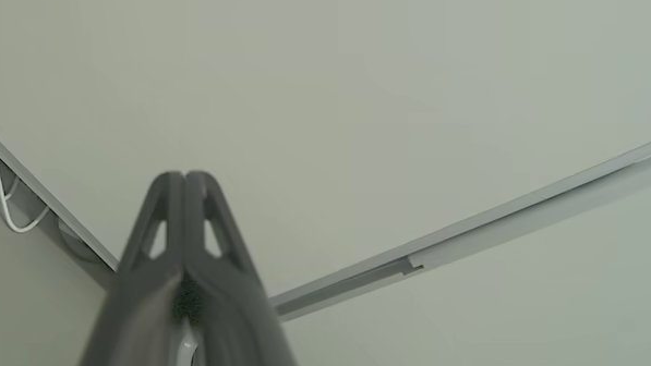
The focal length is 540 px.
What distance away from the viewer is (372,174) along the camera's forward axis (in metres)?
0.821

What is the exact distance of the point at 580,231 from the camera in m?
0.939

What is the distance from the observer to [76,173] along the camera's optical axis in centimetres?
73.8

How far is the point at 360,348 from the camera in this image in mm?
1052

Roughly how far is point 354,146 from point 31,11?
0.474 m

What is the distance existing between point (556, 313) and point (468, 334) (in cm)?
15.1

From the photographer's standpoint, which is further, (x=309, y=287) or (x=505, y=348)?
(x=505, y=348)

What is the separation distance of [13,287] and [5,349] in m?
0.094

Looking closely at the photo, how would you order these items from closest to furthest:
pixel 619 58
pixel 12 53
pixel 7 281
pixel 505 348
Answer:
pixel 12 53
pixel 7 281
pixel 619 58
pixel 505 348

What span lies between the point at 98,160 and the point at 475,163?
0.549 m

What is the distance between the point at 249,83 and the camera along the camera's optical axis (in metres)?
0.701

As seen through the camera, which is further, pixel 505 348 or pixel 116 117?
pixel 505 348

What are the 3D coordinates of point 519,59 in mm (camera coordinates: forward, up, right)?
(748, 161, 245)

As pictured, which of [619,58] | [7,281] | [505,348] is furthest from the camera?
[505,348]

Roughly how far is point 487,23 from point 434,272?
0.428m

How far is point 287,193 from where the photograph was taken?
818 mm

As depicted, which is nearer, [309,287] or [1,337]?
[1,337]

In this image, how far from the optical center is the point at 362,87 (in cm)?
73.4

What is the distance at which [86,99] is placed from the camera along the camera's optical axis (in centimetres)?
67.1

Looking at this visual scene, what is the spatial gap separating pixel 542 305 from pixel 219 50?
723 mm

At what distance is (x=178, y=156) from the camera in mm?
747

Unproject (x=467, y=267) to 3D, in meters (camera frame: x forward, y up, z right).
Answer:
(0.957, -0.137, 0.226)

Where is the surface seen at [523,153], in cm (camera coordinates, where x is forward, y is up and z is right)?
(84.0, 4.5, 27.7)
